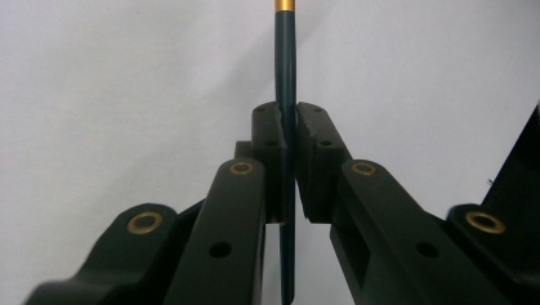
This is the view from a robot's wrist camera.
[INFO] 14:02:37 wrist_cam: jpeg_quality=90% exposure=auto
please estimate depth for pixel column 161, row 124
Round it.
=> 15 centimeters
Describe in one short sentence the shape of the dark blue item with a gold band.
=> It is a long, thin, rounded rod.
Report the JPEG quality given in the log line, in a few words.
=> 90%
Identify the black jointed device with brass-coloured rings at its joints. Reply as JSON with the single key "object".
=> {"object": "robot gripper"}
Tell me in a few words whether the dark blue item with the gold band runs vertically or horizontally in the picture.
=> Vertically
